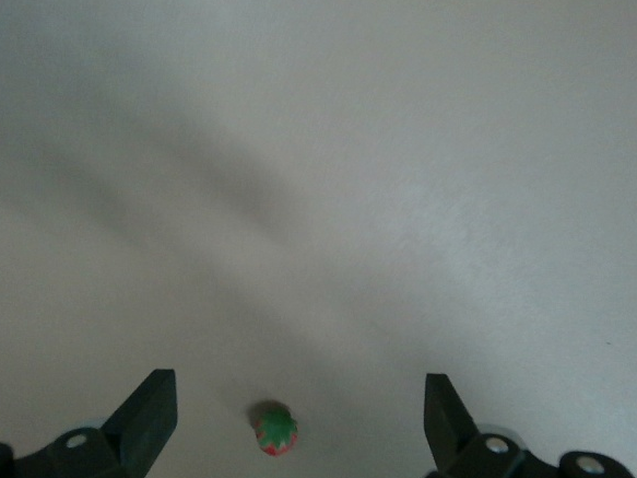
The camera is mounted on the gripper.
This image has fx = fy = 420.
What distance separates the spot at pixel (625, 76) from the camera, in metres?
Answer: About 0.274 metres.
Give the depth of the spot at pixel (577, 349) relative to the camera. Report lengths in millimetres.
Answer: About 329 millimetres.
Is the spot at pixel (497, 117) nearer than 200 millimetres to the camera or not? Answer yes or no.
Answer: no
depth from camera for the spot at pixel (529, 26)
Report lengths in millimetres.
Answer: Looks like 262 millimetres.
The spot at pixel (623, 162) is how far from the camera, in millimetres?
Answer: The camera is 290 millimetres from the spot at pixel (623, 162).
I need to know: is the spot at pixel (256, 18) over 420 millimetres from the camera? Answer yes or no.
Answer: no
